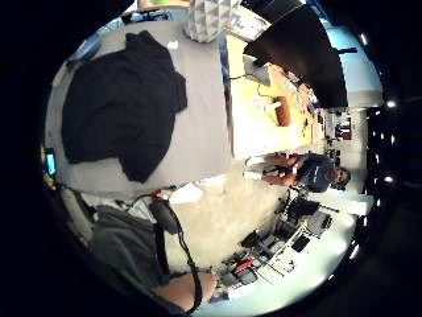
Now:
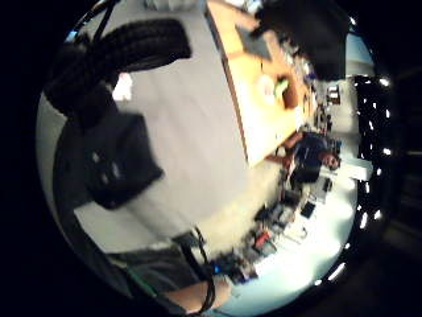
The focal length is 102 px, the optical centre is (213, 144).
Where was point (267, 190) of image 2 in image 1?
[261, 217]
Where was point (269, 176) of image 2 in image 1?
[266, 201]
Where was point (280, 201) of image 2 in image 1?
[273, 231]
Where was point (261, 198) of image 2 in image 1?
[254, 223]
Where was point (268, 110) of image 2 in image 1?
[258, 120]
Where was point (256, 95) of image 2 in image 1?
[248, 106]
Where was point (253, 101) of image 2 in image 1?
[245, 109]
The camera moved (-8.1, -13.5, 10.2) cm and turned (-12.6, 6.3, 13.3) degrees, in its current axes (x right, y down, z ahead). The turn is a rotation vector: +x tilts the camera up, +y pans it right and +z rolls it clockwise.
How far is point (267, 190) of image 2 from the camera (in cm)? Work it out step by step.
Match in image 1: (261, 217)
Lens distortion: too large to triangulate
Depth: about 154.1 cm
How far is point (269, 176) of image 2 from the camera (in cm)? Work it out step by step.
Match in image 1: (266, 201)
Lens distortion: too large to triangulate
Depth: about 149.2 cm
